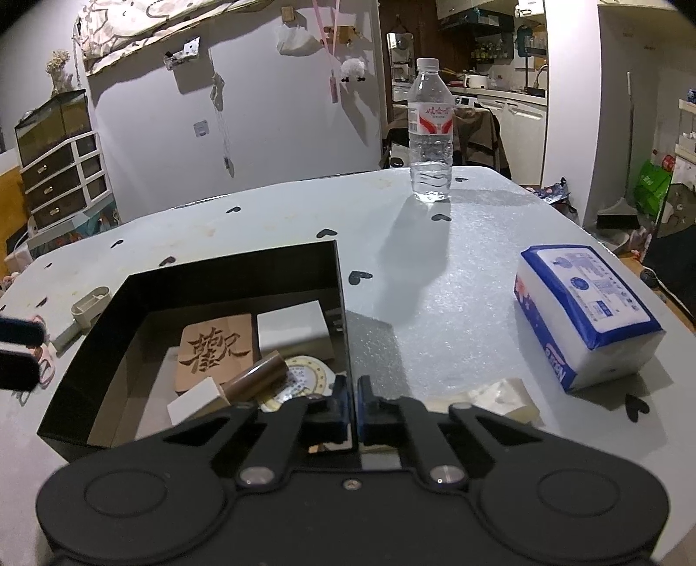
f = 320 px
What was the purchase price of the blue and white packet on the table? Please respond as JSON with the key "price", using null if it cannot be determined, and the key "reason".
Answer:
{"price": null, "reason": "The purchase price cannot be determined from the photo."}
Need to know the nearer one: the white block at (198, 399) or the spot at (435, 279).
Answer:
white block
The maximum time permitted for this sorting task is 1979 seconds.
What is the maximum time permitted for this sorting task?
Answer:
1979 seconds
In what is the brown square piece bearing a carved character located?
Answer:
In the open black box
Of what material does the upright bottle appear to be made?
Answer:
Clear plastic
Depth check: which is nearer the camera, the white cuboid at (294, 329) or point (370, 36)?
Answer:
white cuboid at (294, 329)
